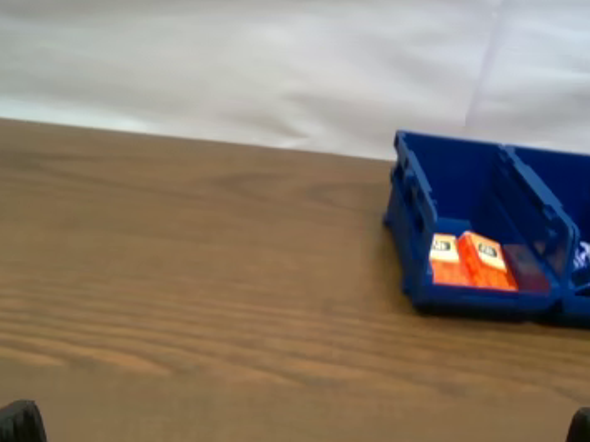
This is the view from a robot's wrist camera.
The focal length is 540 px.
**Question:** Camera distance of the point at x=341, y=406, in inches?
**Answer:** 12.1 in

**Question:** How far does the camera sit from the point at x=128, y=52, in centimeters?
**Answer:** 56.3 cm

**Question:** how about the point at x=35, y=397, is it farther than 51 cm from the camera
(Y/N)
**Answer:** N

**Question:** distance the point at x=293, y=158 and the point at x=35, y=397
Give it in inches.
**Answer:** 14.7 in

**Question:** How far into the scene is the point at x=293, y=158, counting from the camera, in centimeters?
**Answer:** 59.1 cm

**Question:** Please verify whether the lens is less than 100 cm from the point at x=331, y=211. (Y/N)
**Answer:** Y

